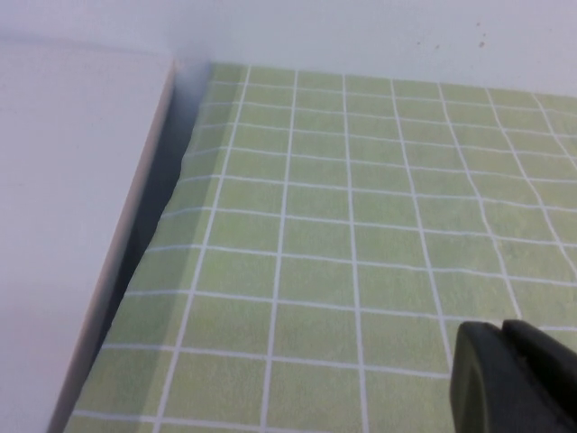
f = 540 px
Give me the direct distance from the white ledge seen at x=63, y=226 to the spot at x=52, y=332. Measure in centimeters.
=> 9.5 centimeters
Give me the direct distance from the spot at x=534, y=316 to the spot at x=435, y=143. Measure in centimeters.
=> 21.5 centimeters
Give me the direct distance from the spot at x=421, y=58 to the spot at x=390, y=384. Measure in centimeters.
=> 42.2 centimeters
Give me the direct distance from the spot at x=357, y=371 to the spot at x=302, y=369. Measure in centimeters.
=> 3.1 centimeters
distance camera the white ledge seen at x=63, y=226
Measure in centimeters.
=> 38.0 centimeters
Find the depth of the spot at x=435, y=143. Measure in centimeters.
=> 51.6 centimeters
